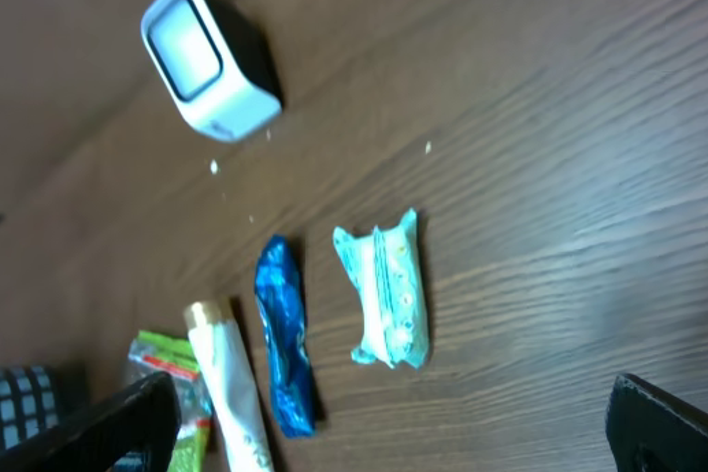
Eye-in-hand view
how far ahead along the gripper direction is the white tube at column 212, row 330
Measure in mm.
292 millimetres
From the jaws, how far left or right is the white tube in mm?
181 millimetres to the left
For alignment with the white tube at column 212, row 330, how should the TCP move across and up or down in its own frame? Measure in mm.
181 millimetres to the left / 202 millimetres down
